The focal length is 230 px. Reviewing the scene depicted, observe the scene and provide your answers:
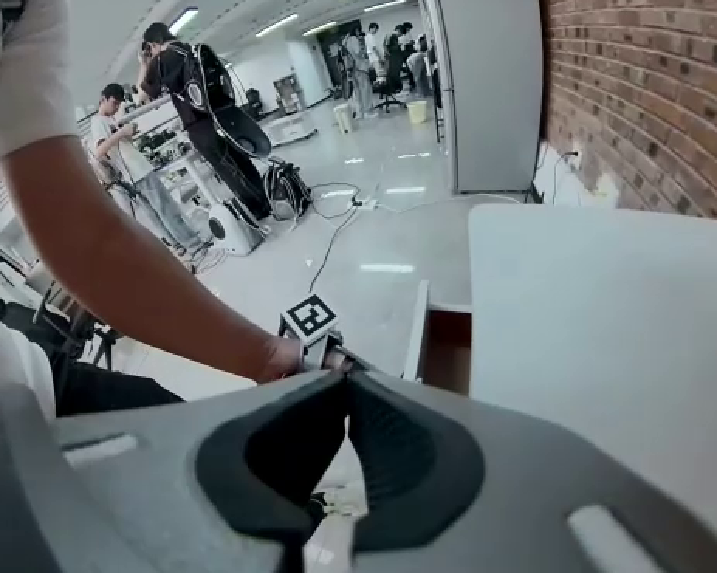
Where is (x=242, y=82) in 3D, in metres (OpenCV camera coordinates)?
(-3.048, -5.257, 4.344)

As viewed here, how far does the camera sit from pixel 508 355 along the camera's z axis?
0.151 meters

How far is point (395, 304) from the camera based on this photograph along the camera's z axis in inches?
43.17

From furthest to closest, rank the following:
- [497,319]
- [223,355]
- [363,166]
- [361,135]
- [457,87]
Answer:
[361,135] > [363,166] > [457,87] > [223,355] > [497,319]

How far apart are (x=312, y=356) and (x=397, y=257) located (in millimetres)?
1048

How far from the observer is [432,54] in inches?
61.00

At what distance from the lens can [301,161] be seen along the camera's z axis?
2.725 metres

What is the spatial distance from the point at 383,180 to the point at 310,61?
491.3 cm

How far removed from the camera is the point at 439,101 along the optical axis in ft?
6.149

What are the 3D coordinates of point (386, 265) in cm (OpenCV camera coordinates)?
(15.1, -11.1, 125.4)

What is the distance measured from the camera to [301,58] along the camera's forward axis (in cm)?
383.3

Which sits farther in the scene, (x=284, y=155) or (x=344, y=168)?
(x=284, y=155)

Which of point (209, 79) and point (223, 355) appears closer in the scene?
point (223, 355)

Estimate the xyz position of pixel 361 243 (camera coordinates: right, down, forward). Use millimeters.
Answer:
(20, -260, 1412)

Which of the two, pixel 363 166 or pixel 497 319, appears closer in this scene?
pixel 497 319

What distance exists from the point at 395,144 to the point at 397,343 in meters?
2.326

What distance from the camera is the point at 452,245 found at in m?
1.221

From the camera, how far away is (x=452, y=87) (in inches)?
37.19

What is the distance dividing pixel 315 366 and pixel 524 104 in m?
1.579

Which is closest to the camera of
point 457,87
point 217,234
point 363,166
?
point 457,87

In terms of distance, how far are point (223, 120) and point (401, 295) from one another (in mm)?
1595

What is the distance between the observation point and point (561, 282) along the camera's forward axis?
169mm

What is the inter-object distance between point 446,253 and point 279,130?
3.883 metres
